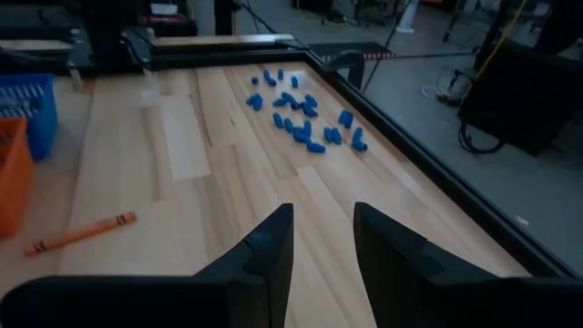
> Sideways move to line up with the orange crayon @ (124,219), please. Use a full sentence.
The TCP must translate sideways to align with the orange crayon, by 16.8 centimetres left.
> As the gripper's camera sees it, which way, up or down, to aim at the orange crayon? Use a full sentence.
Seen from the hand camera, aiming at the orange crayon calls for a shift down.
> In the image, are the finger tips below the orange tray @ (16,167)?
Yes.
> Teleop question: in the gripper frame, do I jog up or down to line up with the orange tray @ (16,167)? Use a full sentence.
In the gripper's own frame, the vertical direction toward the orange tray @ (16,167) is down.
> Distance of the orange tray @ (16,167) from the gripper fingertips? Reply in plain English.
Straight-line range from the fingertips to the orange tray: 28.8 centimetres.
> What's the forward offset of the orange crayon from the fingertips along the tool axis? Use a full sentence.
Measured along the approach axis, the fingertips are short of the orange crayon by 13.9 centimetres.
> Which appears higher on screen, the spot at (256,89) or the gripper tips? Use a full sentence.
In the image, the spot at (256,89) appears higher than the gripper tips.
